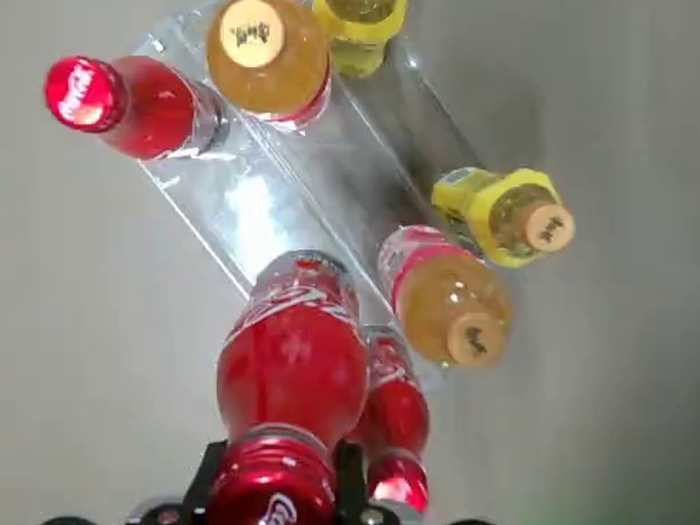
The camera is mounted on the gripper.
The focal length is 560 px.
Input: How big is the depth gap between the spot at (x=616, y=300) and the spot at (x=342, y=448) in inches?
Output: 17.3 inches
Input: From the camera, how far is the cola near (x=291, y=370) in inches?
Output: 6.1 inches
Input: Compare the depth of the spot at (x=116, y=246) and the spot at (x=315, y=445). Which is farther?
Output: the spot at (x=116, y=246)
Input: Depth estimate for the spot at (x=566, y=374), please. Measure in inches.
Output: 23.4 inches
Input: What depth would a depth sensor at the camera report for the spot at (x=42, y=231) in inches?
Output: 21.6 inches
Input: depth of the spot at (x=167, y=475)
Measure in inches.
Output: 23.7 inches
